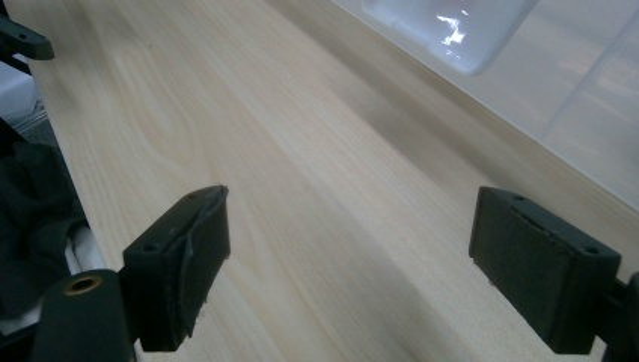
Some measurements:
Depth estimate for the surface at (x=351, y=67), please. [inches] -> 8.4
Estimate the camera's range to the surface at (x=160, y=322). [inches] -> 2.6
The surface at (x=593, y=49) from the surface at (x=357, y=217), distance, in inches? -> 7.0
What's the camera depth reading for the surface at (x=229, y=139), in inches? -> 7.7
